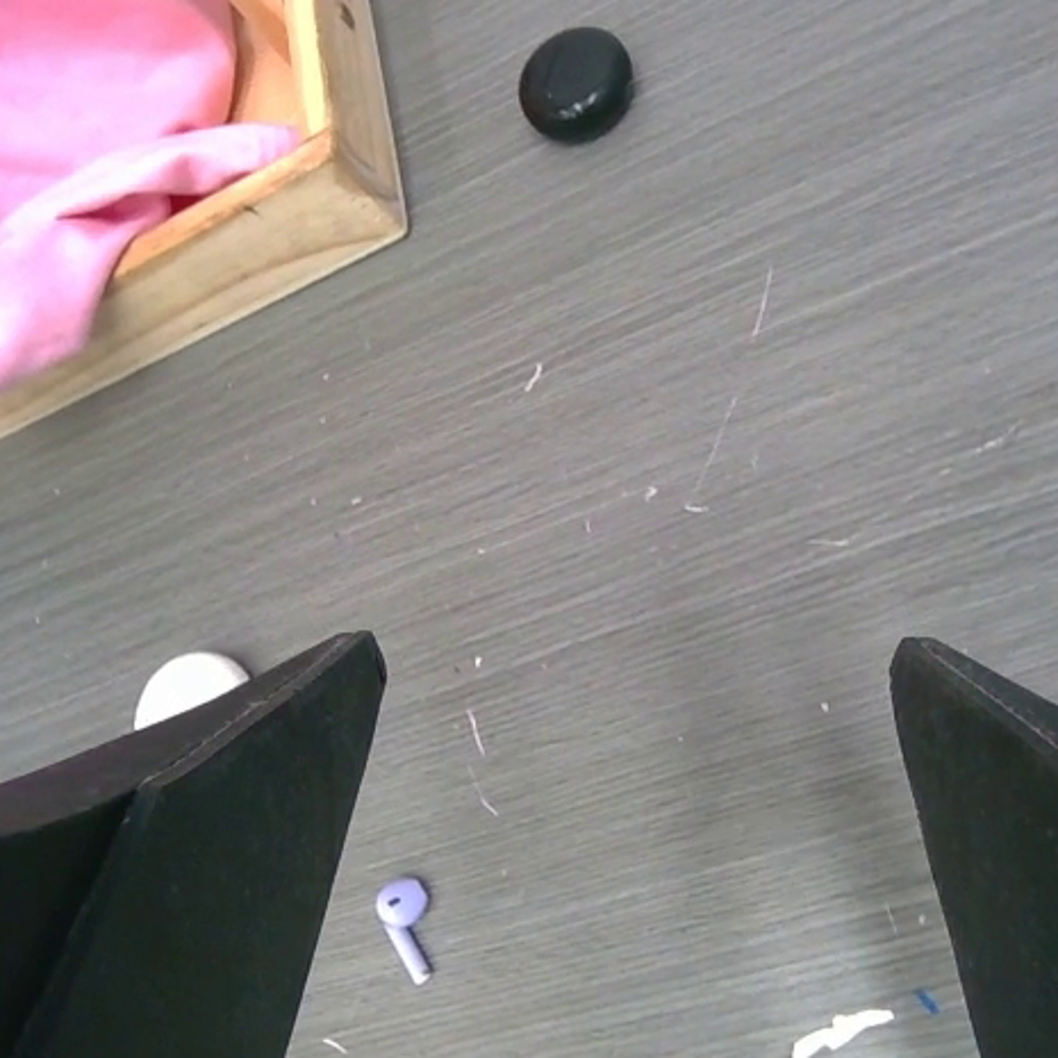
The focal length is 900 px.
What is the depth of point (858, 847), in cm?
26.5
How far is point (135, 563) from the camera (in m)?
0.39
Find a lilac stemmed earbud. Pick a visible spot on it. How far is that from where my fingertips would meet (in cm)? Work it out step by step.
Where the fingertips would meet: pixel (632, 656), depth ≈ 14.9 cm
Lilac stemmed earbud: pixel (403, 922), depth ≈ 29.6 cm
Forward = object depth - fingertip depth = 29.6 - 14.9 = 14.7 cm
Right of the fingertips ≈ -7.8 cm
Down from the fingertips ≈ 10.6 cm
Distance = √(forward² + right² + down²) = √(14.7² + (-7.8)² + 10.6²) = 19.7 cm
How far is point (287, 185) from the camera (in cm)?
35.2
